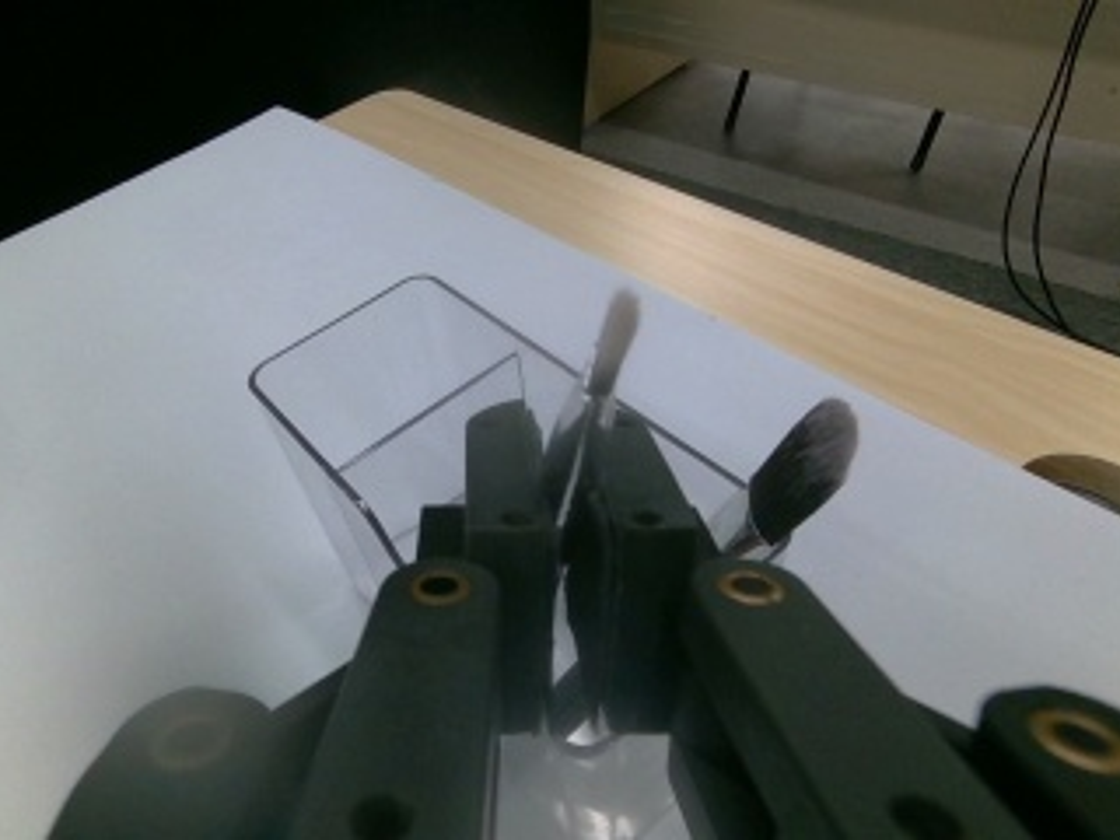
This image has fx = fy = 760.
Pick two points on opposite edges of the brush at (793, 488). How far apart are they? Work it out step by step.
Physical size ≈ 1.3 cm
Edges: (765, 462), (816, 510)
Size in pixels = sqrt((816 - 765)^2 + (510 - 462)^2) = 70 px
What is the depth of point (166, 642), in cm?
26.5
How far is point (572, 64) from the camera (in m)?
1.264
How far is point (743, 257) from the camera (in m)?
0.400
